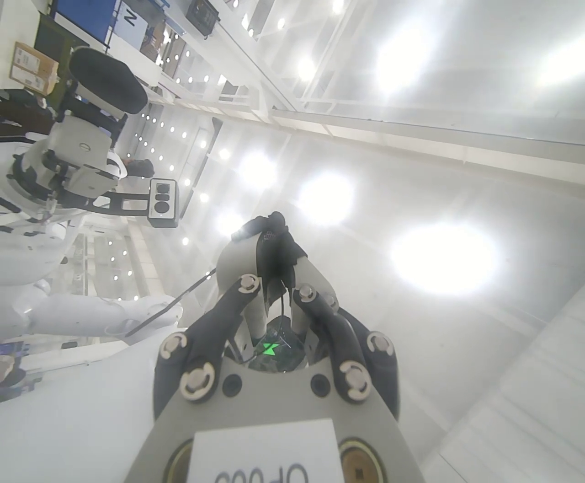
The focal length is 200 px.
I'd like the distance from the camera to point <491, 471>. I need it in metres. 1.33 m
What's the depth of point <502, 409> in this frame? I need it in metres. 1.39 m
Tell me the distance between point <502, 409> and point <380, 187>. I need it in metres. 2.09 m
how much deeper in the frame is point <153, 140> than point <509, 456>
I need it in metres. 5.41 m
Estimate, in the real 3D scene, the distance from point <153, 140> to point <513, 240>. I need it in metres. 8.55 m
Say the depth of point <380, 187>. I need it in metres. 2.44 m
depth of point <337, 240>
I need it in metres. 2.63 m
